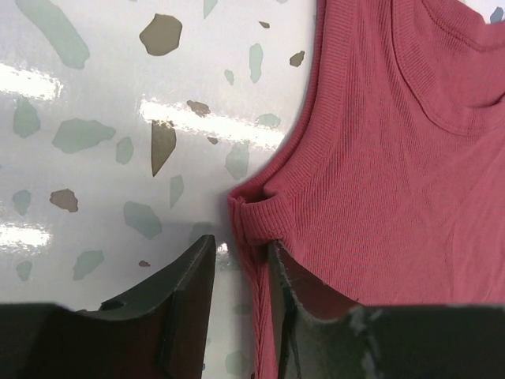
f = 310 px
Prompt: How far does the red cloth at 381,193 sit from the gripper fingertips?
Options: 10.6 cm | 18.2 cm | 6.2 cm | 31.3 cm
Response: 10.6 cm

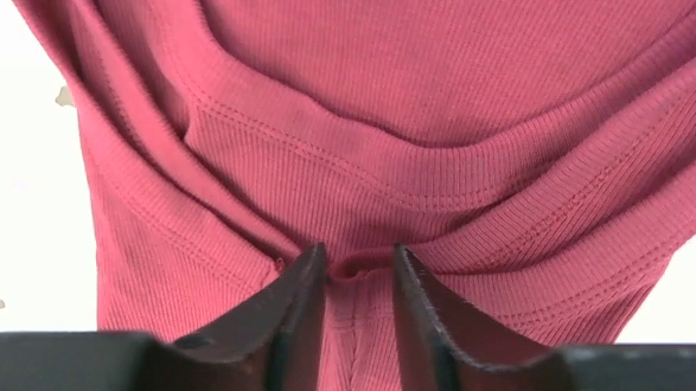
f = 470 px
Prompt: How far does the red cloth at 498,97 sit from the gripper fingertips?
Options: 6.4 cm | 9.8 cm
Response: 6.4 cm

